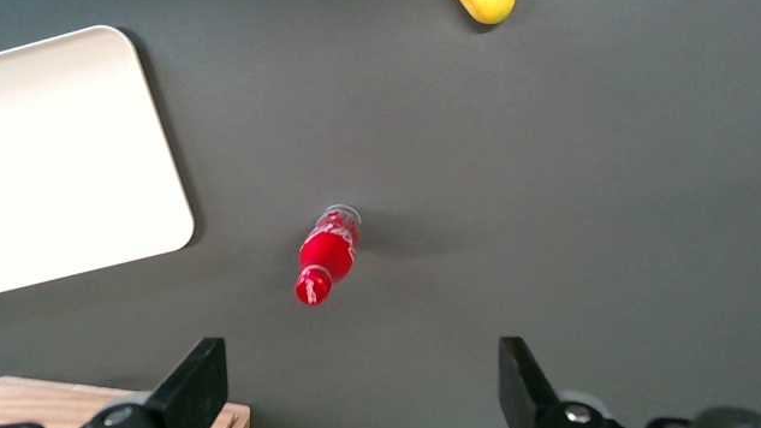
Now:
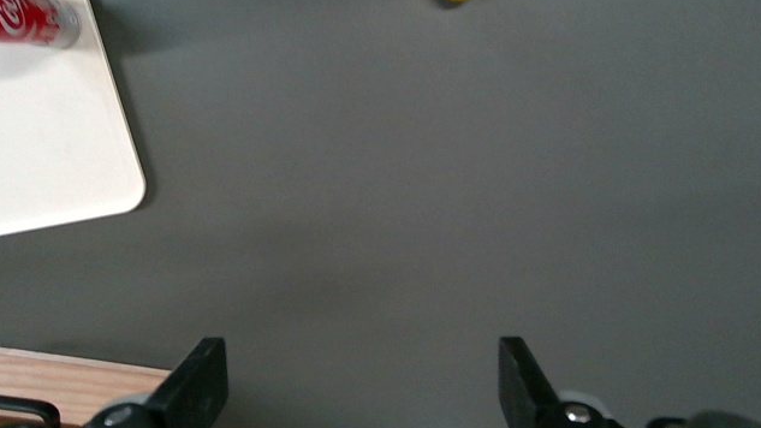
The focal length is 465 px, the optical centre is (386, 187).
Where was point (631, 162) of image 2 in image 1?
[681, 175]
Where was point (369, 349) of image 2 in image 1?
[419, 376]
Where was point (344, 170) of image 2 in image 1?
[386, 198]
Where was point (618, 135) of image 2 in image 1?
[665, 147]
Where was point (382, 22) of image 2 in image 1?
[417, 50]
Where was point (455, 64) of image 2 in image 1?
[491, 86]
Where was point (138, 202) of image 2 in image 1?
[188, 240]
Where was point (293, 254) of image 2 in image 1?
[339, 283]
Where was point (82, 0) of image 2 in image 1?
[129, 51]
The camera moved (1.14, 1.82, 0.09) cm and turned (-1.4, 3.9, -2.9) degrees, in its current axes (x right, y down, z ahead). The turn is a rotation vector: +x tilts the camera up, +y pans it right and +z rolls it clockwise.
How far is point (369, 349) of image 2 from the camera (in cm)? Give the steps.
Same point in image 1: (419, 376)
Lens distortion: small
Without the rotation = (419, 376) rotated by (1.4, -3.9, 2.9) degrees = (378, 363)
Parallax in y = 363 - 349 = 14 px
Pixels from centre = 363 - 187 = 176 px
Depth = (focal length * move down - pixels from centre * move ahead) / parallax = (465 * 1.82 - 176 * 0.09) / 14 = (846.3 - 15.84) / 14 = 830.46 / 14 = 59.3 cm
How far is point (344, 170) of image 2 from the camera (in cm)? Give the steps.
Same point in image 1: (386, 198)
Lens distortion: small
Without the rotation = (386, 198) rotated by (1.4, -3.9, 2.9) degrees = (354, 186)
Parallax in y = 186 - 170 = 16 px
Pixels from centre = 186 - 187 = -1 px
Depth = (focal length * move down - pixels from centre * move ahead) / parallax = (465 * 1.82 - (-1) * 0.09) / 16 = (846.3 - (-0.09)) / 16 = 846.39 / 16 = 52.9 cm
